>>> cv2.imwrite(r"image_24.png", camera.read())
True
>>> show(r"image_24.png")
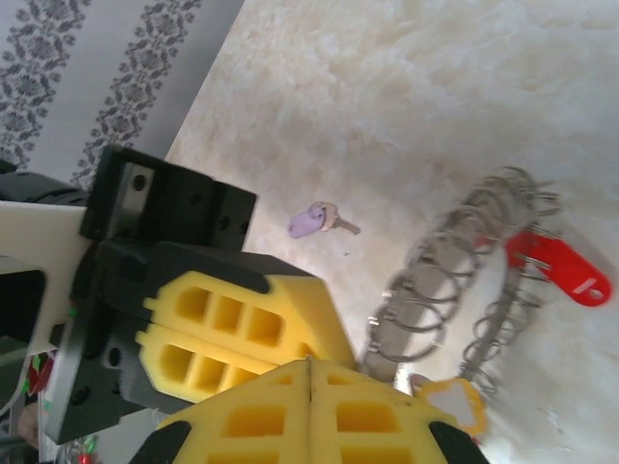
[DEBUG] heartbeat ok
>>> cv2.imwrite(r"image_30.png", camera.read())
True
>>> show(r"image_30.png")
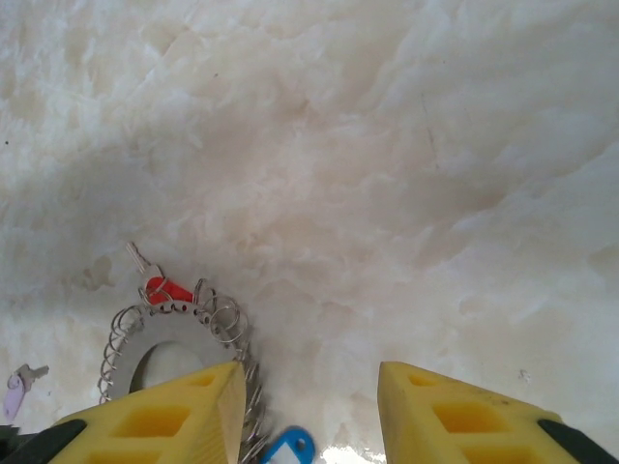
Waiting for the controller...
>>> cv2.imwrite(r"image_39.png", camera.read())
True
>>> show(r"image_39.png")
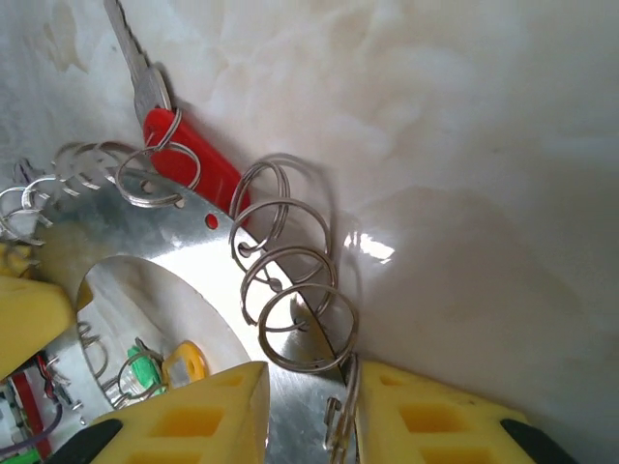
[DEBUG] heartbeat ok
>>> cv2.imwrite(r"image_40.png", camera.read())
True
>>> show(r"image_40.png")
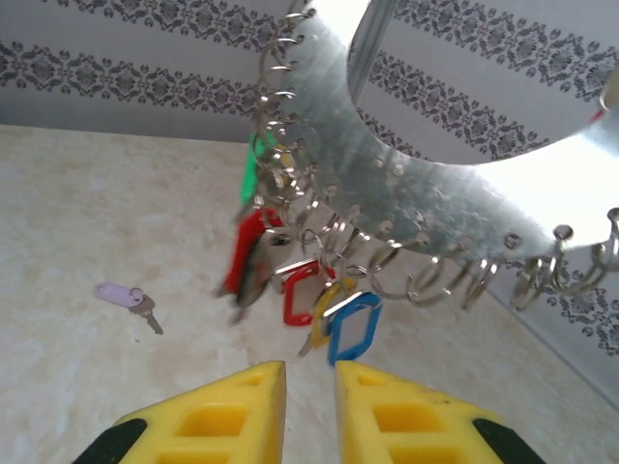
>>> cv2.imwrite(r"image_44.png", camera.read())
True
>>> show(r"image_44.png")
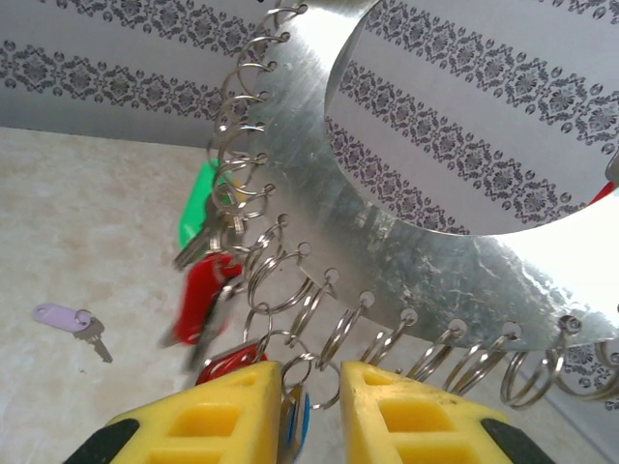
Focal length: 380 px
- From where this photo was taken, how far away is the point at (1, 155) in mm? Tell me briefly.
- 496 millimetres, roughly.
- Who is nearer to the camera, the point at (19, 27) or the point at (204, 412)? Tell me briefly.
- Should be the point at (204, 412).
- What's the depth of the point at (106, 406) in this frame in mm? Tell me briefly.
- 302 millimetres from the camera.
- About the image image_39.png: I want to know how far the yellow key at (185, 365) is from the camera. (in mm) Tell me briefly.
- Approximately 163 millimetres.
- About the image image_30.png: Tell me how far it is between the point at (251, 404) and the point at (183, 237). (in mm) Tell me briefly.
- Roughly 121 millimetres.
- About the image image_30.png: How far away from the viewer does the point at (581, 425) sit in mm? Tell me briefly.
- 150 millimetres or so.
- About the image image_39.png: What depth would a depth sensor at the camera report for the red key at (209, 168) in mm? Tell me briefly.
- Depth: 107 millimetres.
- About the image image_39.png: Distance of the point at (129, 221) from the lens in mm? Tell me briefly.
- 132 millimetres or so.
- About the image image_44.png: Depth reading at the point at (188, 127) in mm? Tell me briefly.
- Estimated at 765 millimetres.
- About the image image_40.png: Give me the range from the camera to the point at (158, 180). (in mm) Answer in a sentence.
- I'd say 576 millimetres.
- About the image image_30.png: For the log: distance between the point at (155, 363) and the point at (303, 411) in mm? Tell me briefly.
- roughly 125 millimetres
